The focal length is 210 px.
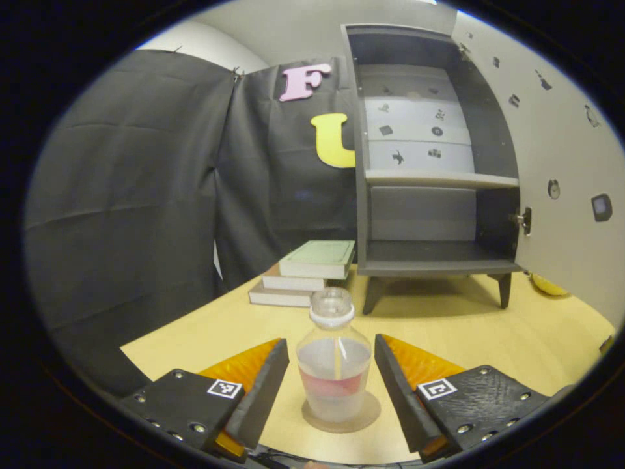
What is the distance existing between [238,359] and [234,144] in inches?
43.47

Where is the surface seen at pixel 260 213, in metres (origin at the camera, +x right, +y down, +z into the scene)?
(-0.259, -0.114, 1.000)

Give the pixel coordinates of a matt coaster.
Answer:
(340, 420)

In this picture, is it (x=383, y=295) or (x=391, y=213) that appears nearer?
(x=383, y=295)

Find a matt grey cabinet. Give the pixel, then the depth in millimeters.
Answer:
(430,215), 619 millimeters

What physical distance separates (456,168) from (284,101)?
929 millimetres

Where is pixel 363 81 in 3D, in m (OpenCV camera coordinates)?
(0.190, -0.721, 0.622)

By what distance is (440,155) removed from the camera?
592 mm

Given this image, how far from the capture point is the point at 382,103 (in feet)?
2.041

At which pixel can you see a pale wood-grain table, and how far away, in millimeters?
[469, 332], 303 millimeters

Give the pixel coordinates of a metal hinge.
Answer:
(525,221)

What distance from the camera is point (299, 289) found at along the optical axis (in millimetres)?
569

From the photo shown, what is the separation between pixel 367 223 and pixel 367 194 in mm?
69

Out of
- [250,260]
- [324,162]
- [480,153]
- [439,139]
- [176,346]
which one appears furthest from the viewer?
[250,260]

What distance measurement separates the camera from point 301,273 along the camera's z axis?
1.840 feet

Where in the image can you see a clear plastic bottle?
[333,365]

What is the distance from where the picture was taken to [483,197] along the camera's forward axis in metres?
0.500

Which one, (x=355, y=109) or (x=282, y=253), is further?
(x=282, y=253)

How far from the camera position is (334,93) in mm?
859

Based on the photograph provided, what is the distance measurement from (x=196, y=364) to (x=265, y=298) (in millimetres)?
299

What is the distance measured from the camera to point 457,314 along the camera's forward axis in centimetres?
38.0

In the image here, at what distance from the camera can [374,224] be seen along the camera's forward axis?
0.682 m
